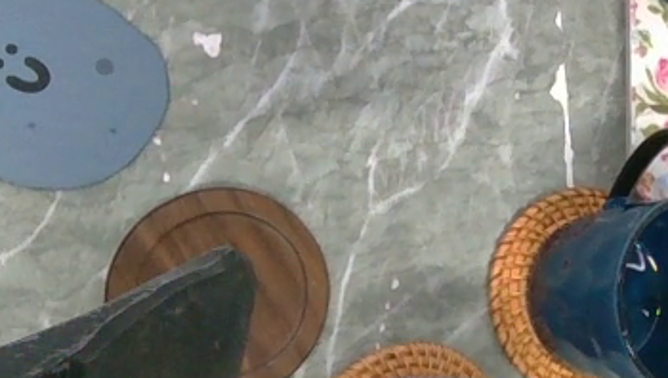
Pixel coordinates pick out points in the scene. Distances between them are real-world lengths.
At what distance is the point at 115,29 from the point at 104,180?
63 mm

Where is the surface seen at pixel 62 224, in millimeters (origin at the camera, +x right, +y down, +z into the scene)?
(-105, 14, 356)

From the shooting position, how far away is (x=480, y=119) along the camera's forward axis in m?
0.409

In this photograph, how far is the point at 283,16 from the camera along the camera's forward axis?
388 mm

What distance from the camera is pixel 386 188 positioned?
1.289 feet

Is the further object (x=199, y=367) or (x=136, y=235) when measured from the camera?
(x=136, y=235)

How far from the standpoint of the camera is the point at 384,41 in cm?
39.9

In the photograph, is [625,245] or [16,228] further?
[16,228]

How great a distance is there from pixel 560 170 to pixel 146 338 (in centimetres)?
33.7

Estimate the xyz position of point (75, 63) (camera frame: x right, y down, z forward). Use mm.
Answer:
(-102, -51, 361)

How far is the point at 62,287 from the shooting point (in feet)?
1.161

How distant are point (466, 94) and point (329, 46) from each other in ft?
0.237

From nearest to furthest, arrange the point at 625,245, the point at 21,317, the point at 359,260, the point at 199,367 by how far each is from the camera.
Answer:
the point at 199,367
the point at 625,245
the point at 21,317
the point at 359,260

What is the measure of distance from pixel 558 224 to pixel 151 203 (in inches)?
7.59

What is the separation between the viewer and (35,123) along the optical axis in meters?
0.355

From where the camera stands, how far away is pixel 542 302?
38.5cm

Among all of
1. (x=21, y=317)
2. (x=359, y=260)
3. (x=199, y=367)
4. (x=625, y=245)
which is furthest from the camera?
(x=359, y=260)

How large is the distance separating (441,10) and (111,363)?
0.333m

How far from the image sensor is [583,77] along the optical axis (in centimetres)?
42.8

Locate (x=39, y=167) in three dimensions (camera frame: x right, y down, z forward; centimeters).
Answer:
(-11.3, -0.9, 35.4)

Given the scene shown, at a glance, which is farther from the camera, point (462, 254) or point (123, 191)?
point (462, 254)

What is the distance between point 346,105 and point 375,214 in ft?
0.172

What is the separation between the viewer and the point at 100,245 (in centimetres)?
35.9
